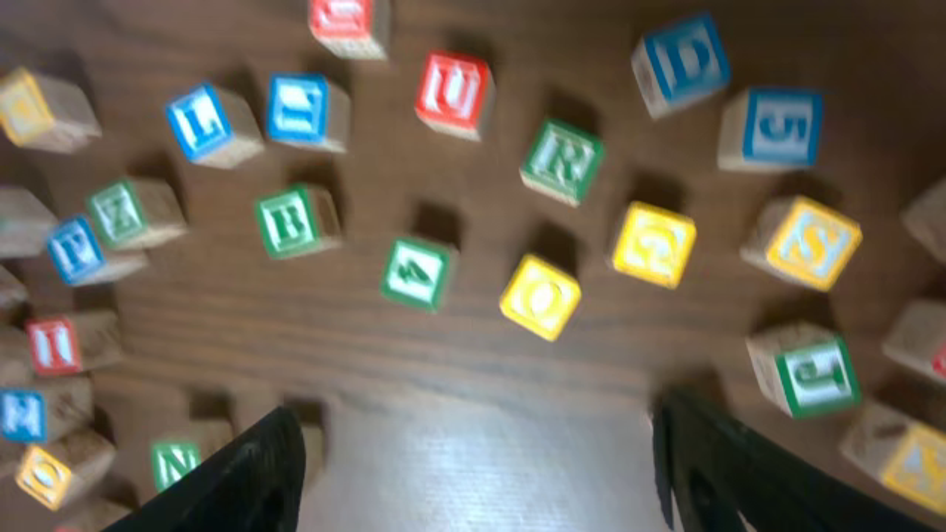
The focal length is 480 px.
For the green-R wooden cube @ (559,167), is its width over 5.9 centimetres?
Options: Yes | No

No

Please give distance of the yellow block @ (658,231) from the green-R wooden cube @ (559,167).
Options: 12.0 centimetres | 8.0 centimetres | 18.1 centimetres | 5.3 centimetres

5.3 centimetres

teleop here, will the yellow block @ (658,231) fit between the pads at 6 centimetres open?
Options: Yes | No

Yes

